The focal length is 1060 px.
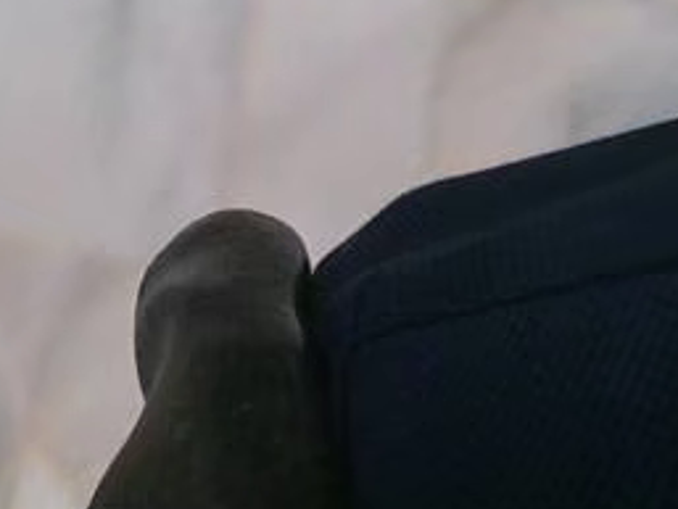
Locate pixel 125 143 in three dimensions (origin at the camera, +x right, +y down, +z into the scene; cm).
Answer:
(-15.9, -8.1, 78.1)

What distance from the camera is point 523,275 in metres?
0.068

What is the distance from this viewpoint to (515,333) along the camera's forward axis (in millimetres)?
65

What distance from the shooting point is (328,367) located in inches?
2.66

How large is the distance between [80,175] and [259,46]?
0.164 meters

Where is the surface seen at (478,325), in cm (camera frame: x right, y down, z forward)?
(0.8, 0.4, 6.6)

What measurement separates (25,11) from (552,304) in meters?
0.819

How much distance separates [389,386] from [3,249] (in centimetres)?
76.1

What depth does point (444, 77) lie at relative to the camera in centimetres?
74.4

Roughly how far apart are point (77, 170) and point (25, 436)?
0.655ft

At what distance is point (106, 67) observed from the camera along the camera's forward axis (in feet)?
2.613

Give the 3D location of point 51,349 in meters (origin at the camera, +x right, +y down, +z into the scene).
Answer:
(-0.209, 0.070, 0.761)

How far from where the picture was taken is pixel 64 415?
0.749 meters

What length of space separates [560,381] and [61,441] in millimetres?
725

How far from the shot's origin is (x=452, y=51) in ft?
2.450

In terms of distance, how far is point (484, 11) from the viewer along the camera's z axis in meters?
0.749

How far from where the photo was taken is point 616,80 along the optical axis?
72.0 cm

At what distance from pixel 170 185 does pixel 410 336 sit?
2.343 ft
